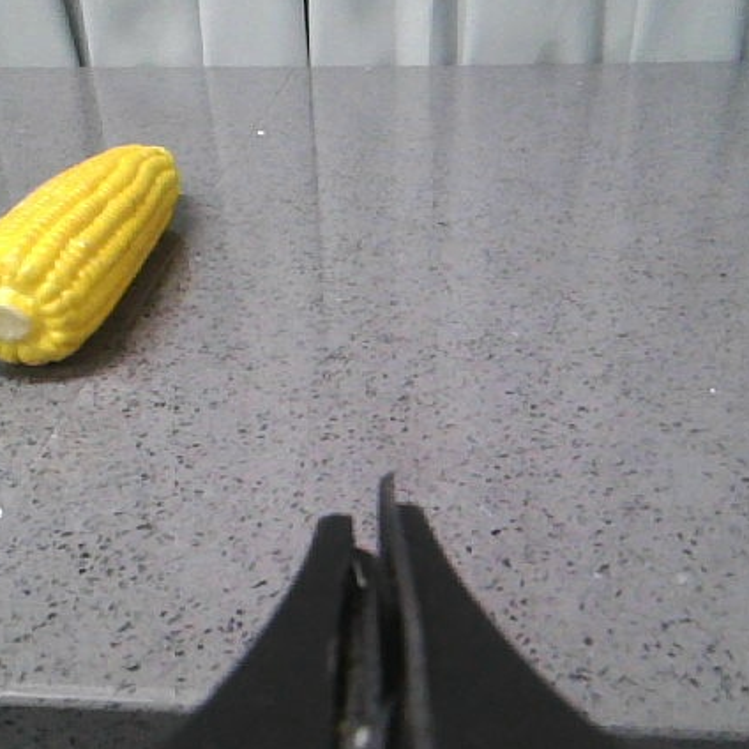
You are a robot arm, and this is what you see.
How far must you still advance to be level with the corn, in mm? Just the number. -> 178
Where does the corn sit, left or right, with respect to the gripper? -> left
